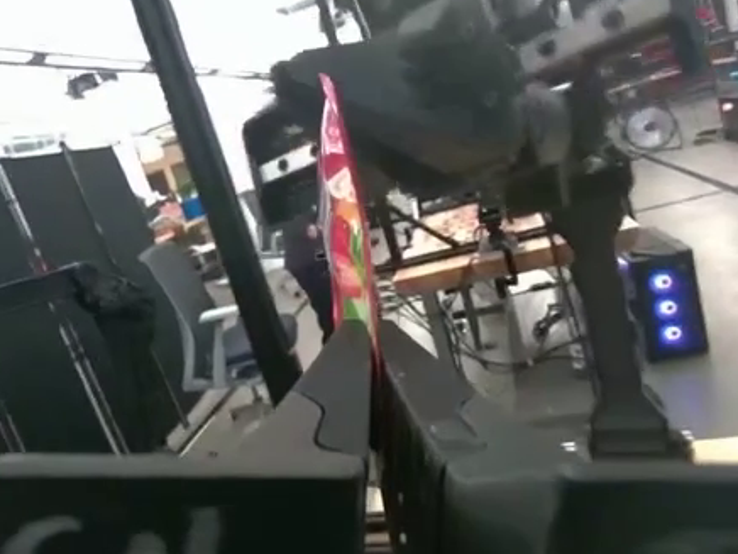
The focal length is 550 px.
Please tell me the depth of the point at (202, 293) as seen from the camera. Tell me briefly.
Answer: Close to 2.75 m.
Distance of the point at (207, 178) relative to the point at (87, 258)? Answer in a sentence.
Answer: That's roughly 2.27 m.
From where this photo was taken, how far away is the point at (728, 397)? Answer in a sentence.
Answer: Its depth is about 2.10 m.
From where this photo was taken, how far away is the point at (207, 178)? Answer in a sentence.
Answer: It's about 0.58 m away.
